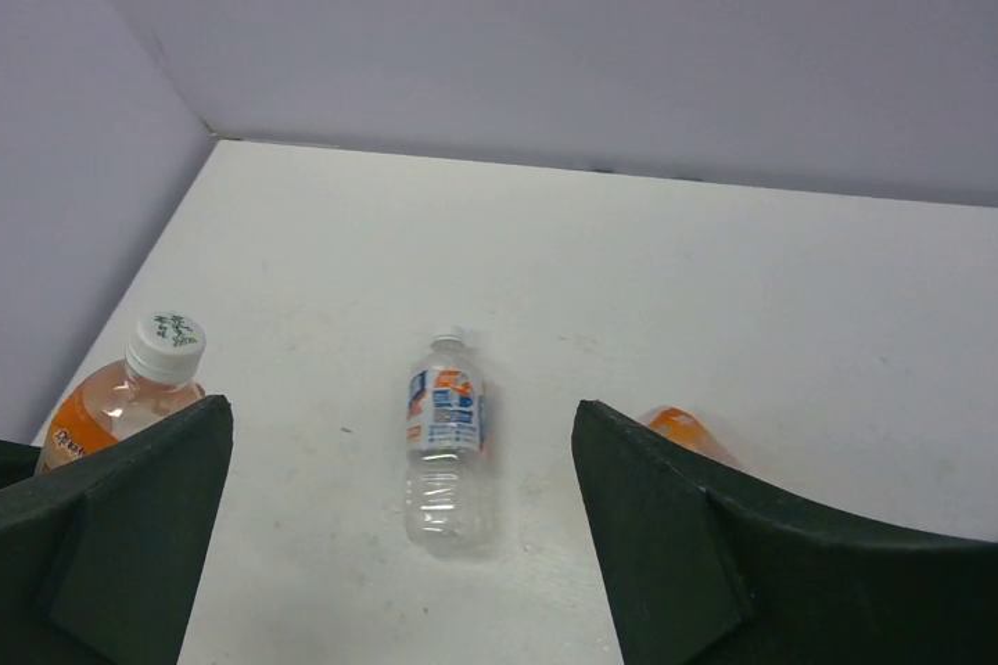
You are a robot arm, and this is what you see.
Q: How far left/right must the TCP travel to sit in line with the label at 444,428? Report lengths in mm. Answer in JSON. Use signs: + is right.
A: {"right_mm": 29}
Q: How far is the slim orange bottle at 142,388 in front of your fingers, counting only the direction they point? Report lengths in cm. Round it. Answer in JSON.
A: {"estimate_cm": 6}
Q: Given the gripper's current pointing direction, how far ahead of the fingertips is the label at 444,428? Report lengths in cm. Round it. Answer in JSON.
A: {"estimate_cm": 18}
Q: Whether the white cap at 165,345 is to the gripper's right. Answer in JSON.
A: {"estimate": false}
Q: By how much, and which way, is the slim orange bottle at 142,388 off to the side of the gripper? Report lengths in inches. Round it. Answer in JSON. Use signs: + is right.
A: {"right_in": -4}
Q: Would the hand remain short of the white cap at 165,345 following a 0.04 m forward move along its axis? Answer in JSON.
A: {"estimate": true}
